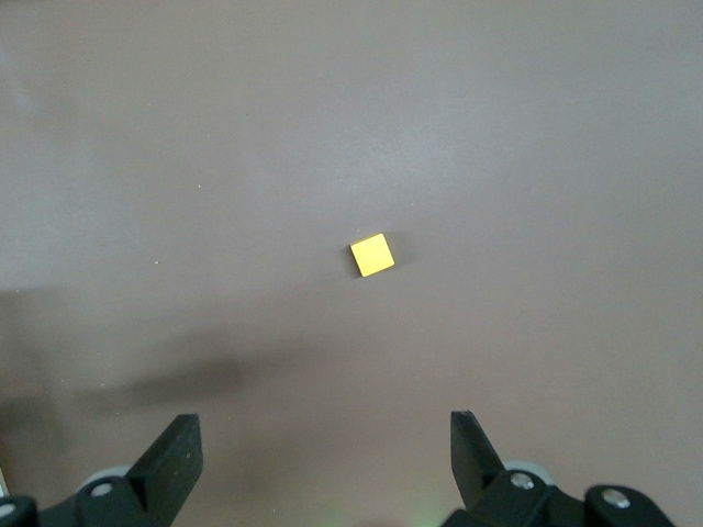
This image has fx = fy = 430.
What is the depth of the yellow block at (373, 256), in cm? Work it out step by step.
Real span ~ 5.3 cm
Edges: (366, 239), (379, 270)
Span in pixels = sqrt((379 - 366)**2 + (270 - 239)**2) = 34 px
Depth = focal length * real span / span in pixels = 430 * 5.3 / 34 = 67.0 cm
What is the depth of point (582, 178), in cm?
66.6
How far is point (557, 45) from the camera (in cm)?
64.2
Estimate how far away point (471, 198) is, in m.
0.665
